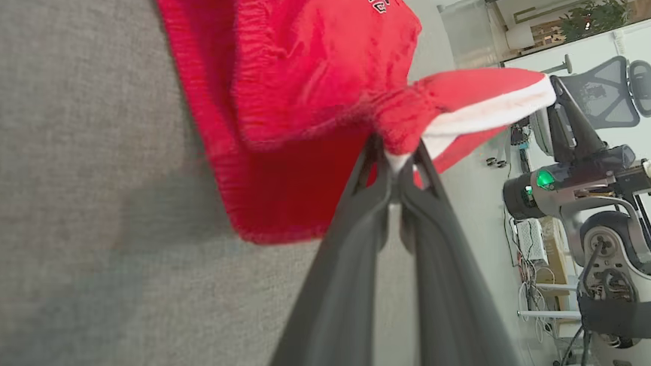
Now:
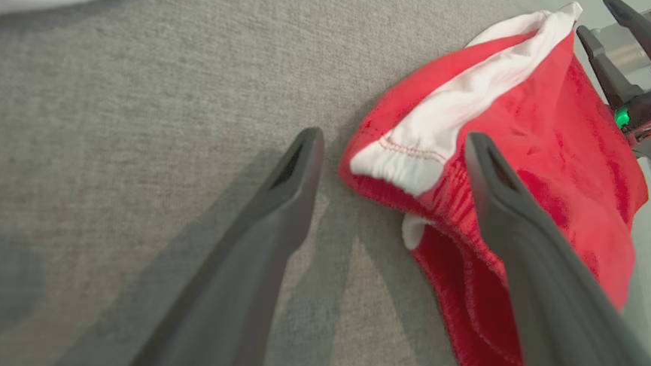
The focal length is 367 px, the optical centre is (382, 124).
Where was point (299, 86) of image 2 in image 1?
out of view
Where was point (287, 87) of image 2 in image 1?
out of view
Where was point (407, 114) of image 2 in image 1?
out of view
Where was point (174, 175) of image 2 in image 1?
out of view
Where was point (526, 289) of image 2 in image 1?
on the gripper
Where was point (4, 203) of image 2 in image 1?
out of view
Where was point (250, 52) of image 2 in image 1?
out of view
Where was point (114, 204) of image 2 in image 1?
out of view
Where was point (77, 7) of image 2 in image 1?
out of view
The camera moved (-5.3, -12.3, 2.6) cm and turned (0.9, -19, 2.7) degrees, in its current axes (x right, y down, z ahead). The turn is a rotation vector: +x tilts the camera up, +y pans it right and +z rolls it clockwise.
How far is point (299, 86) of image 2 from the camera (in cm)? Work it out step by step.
Match in image 1: out of view, so can't triangulate
Depth ≈ 11.5 cm
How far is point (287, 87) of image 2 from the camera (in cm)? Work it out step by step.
Match in image 1: out of view, so can't triangulate
Depth ≈ 11.2 cm
